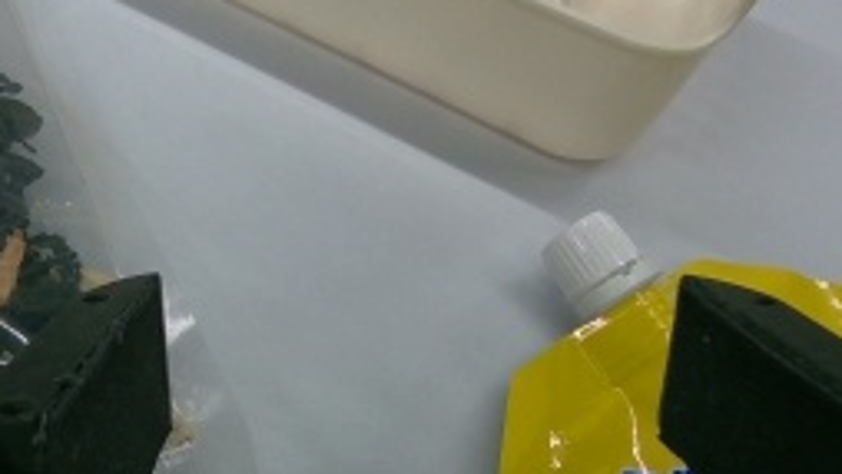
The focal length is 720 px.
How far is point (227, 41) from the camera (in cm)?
22.0
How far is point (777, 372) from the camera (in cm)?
7.7
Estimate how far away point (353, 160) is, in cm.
19.9
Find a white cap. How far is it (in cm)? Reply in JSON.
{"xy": [595, 263], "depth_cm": 16.4}
